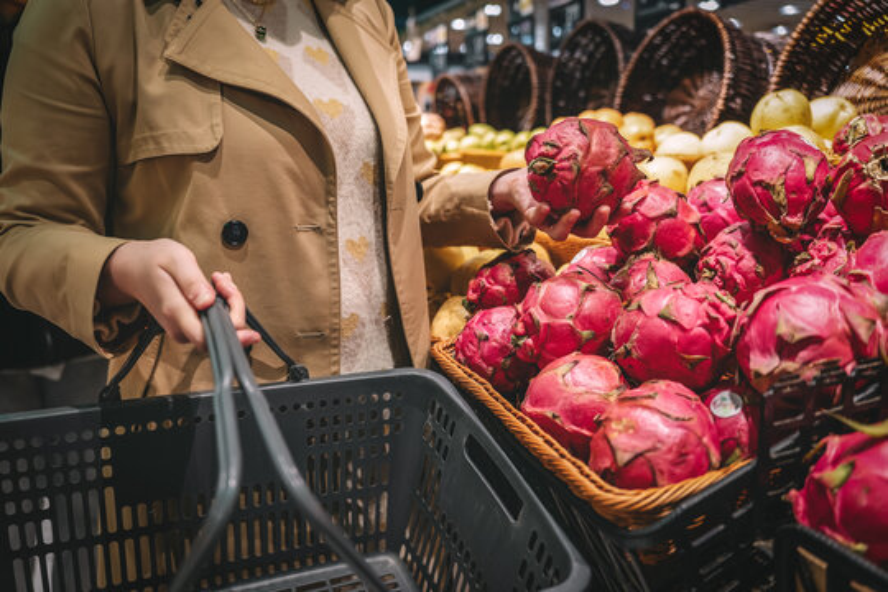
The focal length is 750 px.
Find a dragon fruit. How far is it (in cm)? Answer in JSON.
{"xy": [806, 329], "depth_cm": 60.4}
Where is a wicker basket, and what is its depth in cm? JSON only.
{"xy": [571, 464], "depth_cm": 64.8}
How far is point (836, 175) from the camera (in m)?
0.79
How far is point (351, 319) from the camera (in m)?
0.97
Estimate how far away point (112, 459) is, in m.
0.74
